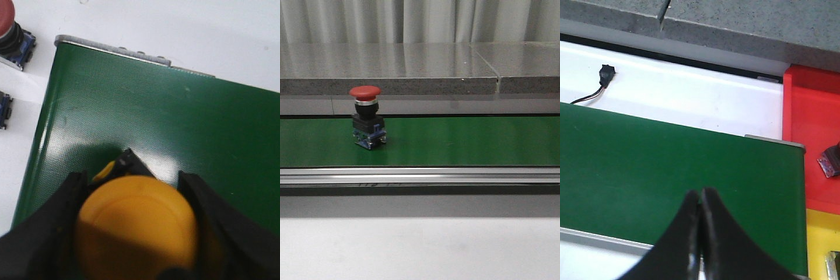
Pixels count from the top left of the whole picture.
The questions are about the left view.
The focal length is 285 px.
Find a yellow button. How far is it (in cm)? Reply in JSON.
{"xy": [137, 225], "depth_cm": 9.3}
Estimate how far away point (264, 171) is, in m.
0.197
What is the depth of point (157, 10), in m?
0.278
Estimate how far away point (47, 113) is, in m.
0.189
